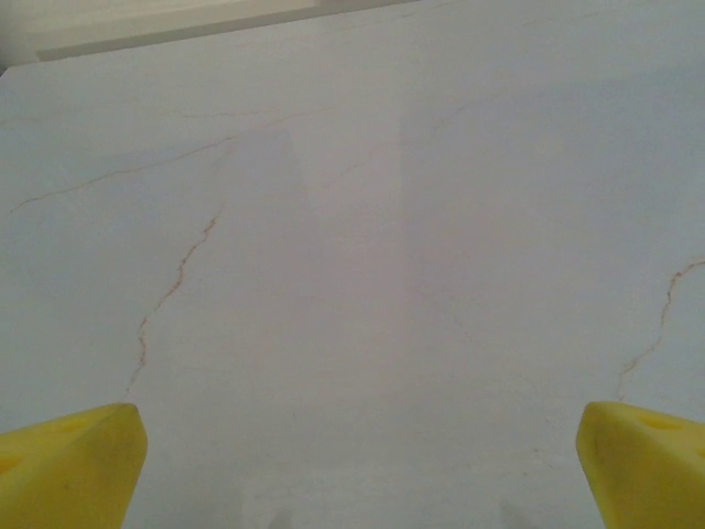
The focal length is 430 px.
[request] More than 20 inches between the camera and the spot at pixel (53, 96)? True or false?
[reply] false
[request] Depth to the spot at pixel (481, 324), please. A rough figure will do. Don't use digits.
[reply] seven inches
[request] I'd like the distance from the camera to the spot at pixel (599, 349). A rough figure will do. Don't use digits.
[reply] six inches
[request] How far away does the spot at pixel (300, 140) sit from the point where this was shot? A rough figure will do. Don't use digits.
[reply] ten inches
